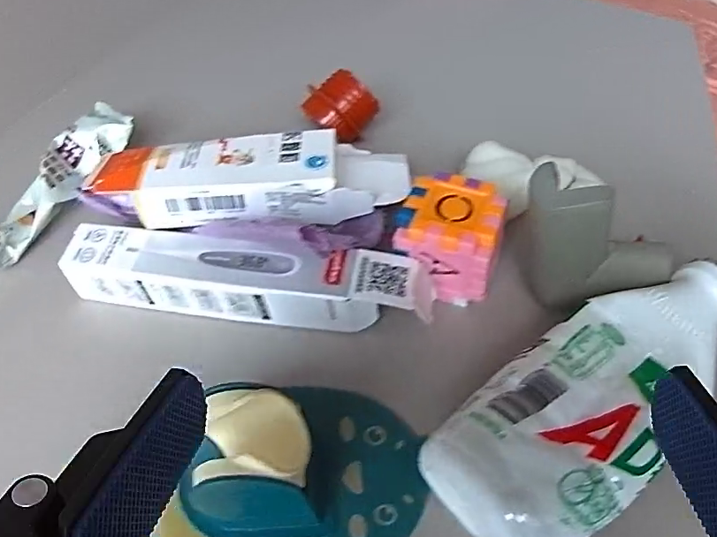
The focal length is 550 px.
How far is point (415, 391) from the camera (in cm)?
20.5
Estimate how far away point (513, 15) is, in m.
0.466
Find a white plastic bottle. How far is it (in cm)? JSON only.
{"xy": [571, 424], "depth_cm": 16.2}
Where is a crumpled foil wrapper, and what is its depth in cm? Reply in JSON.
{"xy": [49, 194], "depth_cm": 24.4}
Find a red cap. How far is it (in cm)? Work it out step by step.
Position in the image: (341, 103)
Edges: (314, 85), (369, 124)
Size in the image = √((369 − 314)² + (124 − 85)²) = 67 px
True size ≈ 3.8 cm
Distance = focal length × true size / size in the image = 550 × 3.8 / 67 = 31.2 cm
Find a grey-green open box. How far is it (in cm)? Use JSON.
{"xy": [571, 238], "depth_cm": 20.5}
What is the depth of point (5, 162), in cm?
30.3
